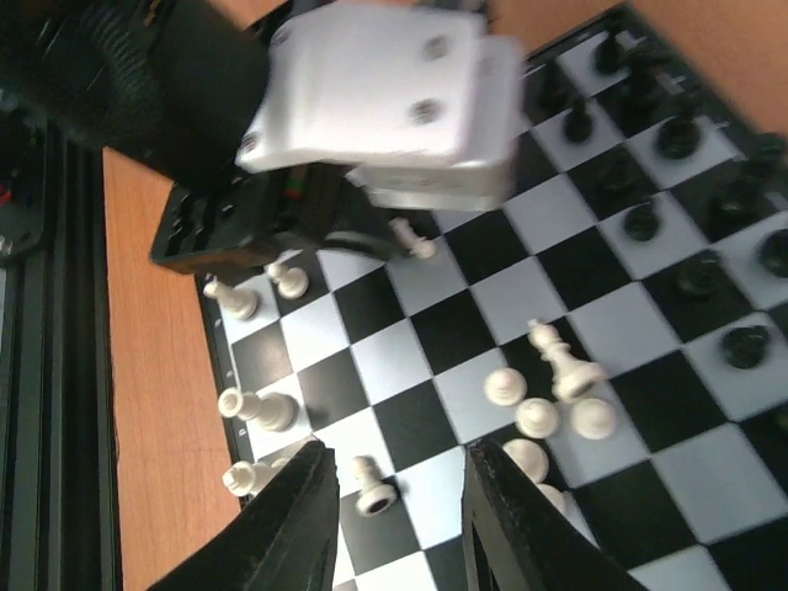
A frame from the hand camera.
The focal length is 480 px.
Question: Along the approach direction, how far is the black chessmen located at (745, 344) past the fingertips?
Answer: Approx. 0.078 m.

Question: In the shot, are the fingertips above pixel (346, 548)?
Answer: Yes.

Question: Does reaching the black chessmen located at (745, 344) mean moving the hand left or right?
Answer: For the black chessmen located at (745, 344), it's right.

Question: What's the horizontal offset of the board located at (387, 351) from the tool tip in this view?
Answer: Estimate: 0.007 m left.

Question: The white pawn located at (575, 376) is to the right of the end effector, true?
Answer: yes

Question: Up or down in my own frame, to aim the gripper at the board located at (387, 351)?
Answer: Move down.

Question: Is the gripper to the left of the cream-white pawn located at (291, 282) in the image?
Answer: no

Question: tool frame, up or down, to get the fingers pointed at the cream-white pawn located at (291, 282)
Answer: You'd move down.

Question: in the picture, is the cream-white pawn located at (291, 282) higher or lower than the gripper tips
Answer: In the picture, the cream-white pawn located at (291, 282) appears higher than the gripper tips.

